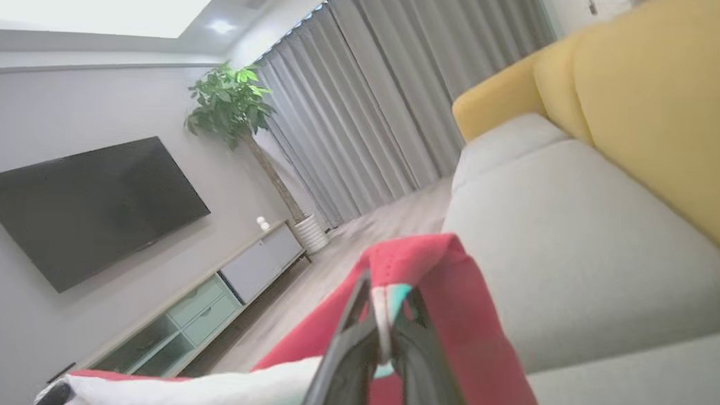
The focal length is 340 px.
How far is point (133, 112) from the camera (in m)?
2.653
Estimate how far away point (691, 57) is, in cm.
46.4
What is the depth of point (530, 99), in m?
2.381
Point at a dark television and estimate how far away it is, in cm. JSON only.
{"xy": [87, 206], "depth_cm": 209.1}
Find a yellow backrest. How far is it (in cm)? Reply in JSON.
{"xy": [701, 69], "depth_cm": 44.5}
